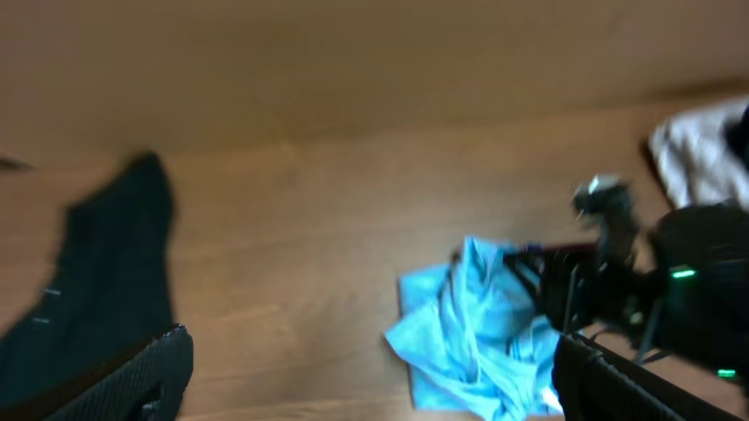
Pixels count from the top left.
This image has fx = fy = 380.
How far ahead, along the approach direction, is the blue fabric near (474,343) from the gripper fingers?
24.9 cm.
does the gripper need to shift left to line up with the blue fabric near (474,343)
No.
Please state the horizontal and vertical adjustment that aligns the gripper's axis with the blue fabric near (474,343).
11.1 cm to the right; 25.1 cm down.
